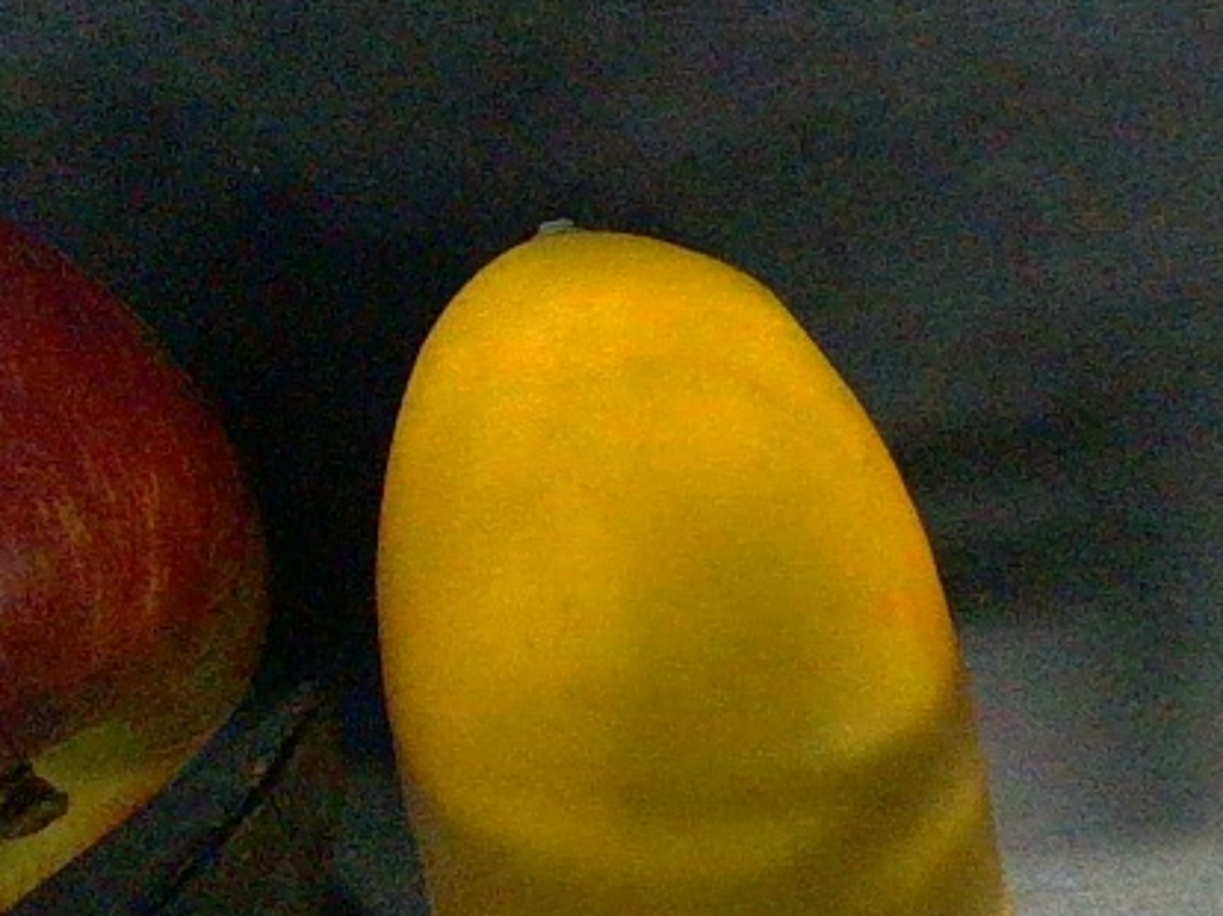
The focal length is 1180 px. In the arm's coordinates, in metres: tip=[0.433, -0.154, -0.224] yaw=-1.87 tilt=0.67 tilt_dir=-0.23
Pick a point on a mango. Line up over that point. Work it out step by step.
Mango: at (645, 586)
Spot straight below the gripper: (794, 714)
Gap right in the picture ~ -0.012 m
Gap up in the picture ~ 0.011 m
Picture right, in the arm's axes = (cos(yaw), sin(yaw)) = (cos(-1.87), sin(-1.87)) = (-0.295, -0.956)
Picture up, in the arm's axes = (-sin(yaw), cos(yaw)) = (0.956, -0.295)
Move = gap right * picture right + gap up * picture up = -0.012 * (-0.295, -0.956) + 0.011 * (0.956, -0.295) = (0.014, 0.008) m
Goal = tip + move = (0.433, -0.154) + (0.014, 0.008) = (0.447, -0.146) m
Length of the move = sqrt(0.014**2 + 0.008**2) = 0.016 m
Lined up before moving (within 0.02 m)? 0.016 < 0.02, so yes
